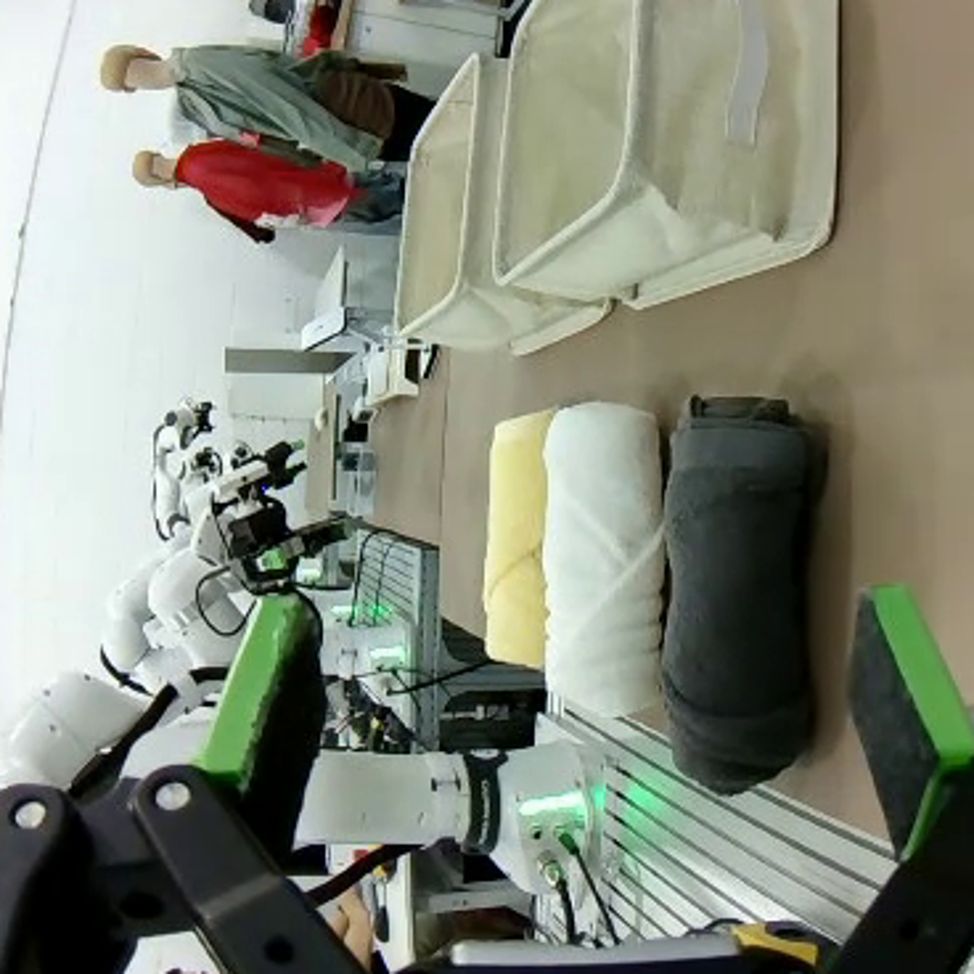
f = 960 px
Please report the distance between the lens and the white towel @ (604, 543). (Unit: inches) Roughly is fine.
approx. 25 inches
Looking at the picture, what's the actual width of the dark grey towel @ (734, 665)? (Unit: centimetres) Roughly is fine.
approx. 7 centimetres
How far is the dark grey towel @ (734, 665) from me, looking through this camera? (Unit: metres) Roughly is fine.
approx. 0.47 metres
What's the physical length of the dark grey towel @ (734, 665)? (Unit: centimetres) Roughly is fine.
approx. 21 centimetres
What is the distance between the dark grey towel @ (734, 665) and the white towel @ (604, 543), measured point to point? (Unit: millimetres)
approx. 185 millimetres
